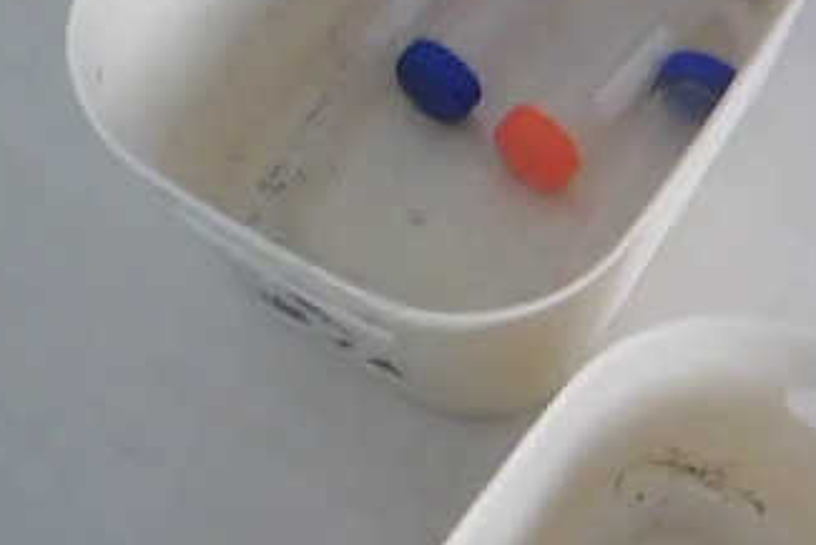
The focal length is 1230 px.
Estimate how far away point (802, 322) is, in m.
0.480
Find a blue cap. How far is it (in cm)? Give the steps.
Location: (438, 79)
Edges: (405, 48), (471, 114)
Size in pixels = sqrt((471 - 405)**2 + (114 - 48)**2) = 93 px
Real size ~ 3.6 cm
Depth = focal length * real size / size in pixels = 1230 * 3.6 / 93 = 47.6 cm
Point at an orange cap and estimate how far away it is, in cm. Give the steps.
Location: (533, 149)
Edges: (505, 117), (570, 183)
Size in pixels = sqrt((570 - 505)**2 + (183 - 117)**2) = 93 px
Real size ~ 3.6 cm
Depth = focal length * real size / size in pixels = 1230 * 3.6 / 93 = 47.6 cm
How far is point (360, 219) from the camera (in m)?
0.491
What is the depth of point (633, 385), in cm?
35.6
